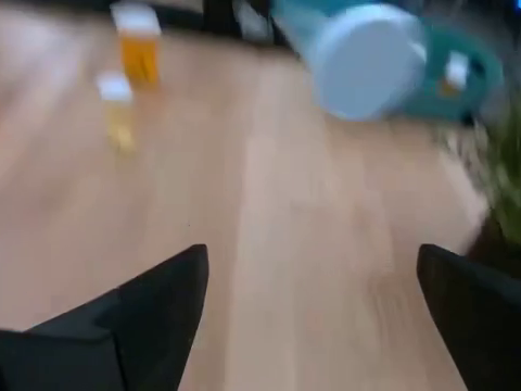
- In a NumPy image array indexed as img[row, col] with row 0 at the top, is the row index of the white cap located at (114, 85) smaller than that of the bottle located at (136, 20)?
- No.
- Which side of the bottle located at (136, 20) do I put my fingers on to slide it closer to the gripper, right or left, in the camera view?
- Left.
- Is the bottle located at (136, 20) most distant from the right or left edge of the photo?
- Right.
